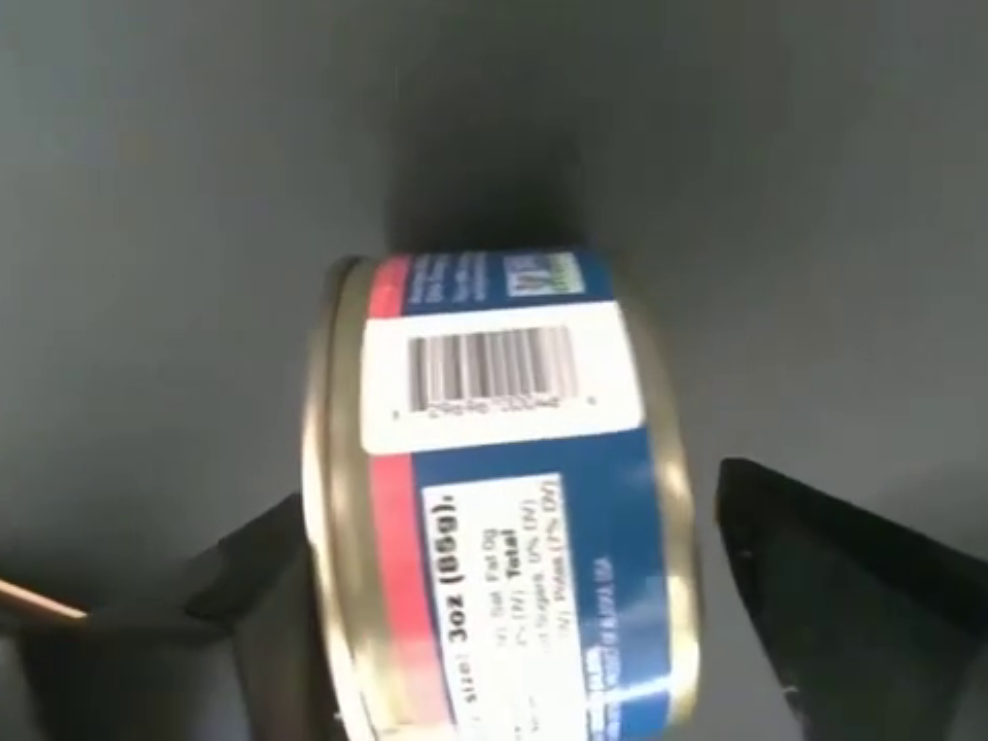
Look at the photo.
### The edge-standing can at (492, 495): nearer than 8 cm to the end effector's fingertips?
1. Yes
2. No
1.

